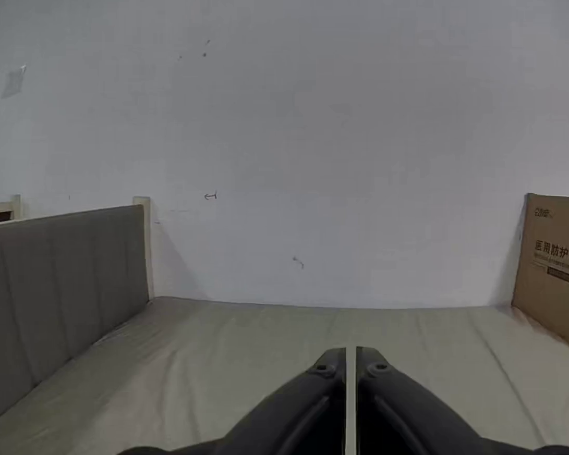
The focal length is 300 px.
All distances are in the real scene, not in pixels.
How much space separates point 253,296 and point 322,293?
0.864 feet

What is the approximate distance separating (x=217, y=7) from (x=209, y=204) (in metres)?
0.804

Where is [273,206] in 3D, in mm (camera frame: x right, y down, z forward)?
(-42, -74, 1064)

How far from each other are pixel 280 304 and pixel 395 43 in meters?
1.089

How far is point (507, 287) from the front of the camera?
997 millimetres

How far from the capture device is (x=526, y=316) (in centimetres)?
86.3

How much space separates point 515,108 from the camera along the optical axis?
89.1 centimetres

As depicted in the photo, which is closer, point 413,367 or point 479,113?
point 413,367

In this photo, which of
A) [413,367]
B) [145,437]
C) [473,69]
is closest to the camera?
[145,437]

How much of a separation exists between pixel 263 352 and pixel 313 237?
0.460 m

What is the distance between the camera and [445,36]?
89.2 cm

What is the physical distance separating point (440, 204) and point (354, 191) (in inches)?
13.11

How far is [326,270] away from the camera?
106.8 cm

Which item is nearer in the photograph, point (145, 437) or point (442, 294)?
point (145, 437)

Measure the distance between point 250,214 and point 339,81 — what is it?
581 mm

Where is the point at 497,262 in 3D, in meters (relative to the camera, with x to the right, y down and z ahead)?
(0.864, 0.148, 0.990)

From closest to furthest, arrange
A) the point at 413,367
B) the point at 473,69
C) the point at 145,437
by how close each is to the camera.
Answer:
the point at 145,437, the point at 413,367, the point at 473,69

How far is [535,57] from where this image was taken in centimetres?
83.1

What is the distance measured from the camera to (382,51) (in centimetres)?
94.0

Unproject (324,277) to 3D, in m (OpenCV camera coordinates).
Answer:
(0.144, 0.184, 1.073)

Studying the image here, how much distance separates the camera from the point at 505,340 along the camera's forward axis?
28.01 inches

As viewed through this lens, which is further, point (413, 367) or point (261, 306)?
point (261, 306)

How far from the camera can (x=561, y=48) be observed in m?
0.788
